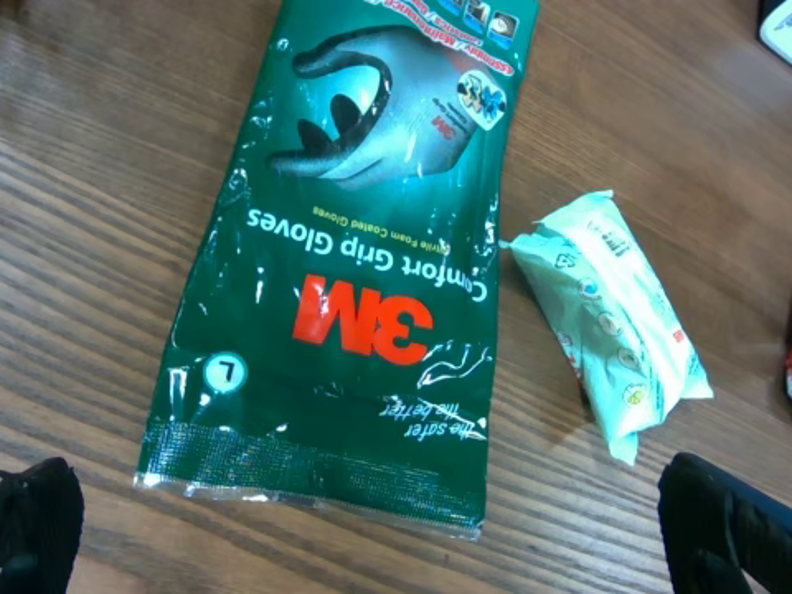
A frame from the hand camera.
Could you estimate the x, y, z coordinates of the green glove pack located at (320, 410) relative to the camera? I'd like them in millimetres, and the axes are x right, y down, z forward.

(-24, 44, 212)

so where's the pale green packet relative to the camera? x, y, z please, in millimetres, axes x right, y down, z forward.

(94, -19, 253)

